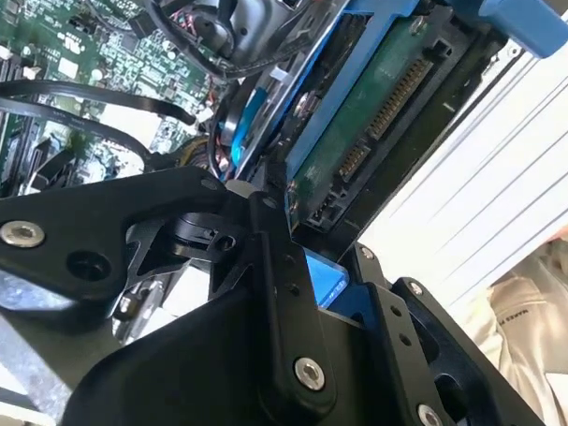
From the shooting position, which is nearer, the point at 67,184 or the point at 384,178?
the point at 384,178

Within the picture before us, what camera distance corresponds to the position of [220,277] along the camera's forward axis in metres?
0.113

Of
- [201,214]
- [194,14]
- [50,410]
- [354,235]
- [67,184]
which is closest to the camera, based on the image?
[50,410]

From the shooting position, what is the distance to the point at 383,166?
11.8cm

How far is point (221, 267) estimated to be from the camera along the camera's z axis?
114 millimetres

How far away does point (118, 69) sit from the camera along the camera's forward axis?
0.978ft

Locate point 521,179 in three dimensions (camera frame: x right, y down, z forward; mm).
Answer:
(242, -34, 374)

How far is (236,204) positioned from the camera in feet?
0.366

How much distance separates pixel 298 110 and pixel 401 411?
14.0 centimetres

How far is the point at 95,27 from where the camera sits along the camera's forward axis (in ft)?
0.925

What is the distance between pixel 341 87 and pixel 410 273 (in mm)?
358

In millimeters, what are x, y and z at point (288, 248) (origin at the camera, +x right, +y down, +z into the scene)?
(1, 9, 95)

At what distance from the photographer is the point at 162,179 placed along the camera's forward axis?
3.84 inches

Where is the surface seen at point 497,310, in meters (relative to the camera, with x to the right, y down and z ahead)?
(0.319, 0.146, 0.552)

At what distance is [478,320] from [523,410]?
0.506 metres

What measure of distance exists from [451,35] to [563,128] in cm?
32.9

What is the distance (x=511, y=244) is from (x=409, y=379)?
419 mm

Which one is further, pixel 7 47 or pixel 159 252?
pixel 7 47

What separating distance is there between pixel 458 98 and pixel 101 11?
11.06 inches

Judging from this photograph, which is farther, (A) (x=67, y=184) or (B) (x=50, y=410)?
(A) (x=67, y=184)

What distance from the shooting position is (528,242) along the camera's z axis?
419 millimetres

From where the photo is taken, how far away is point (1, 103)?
0.519 ft

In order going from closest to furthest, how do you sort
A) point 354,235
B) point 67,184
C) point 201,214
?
point 201,214 → point 354,235 → point 67,184
